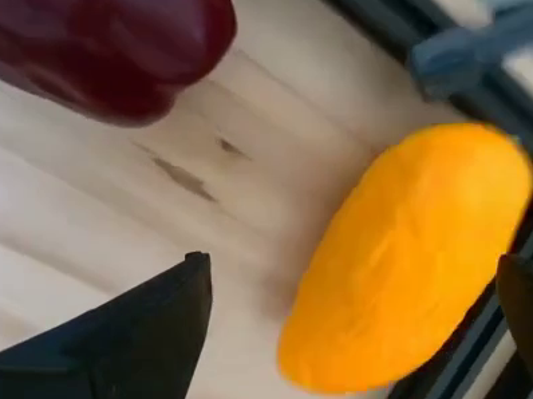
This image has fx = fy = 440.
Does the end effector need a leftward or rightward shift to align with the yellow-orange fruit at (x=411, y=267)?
Right.

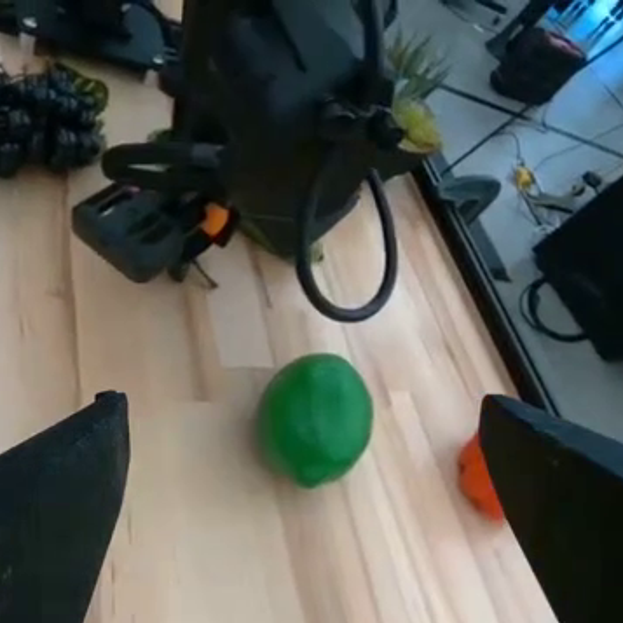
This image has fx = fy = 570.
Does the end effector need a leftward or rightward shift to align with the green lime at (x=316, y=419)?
Right.

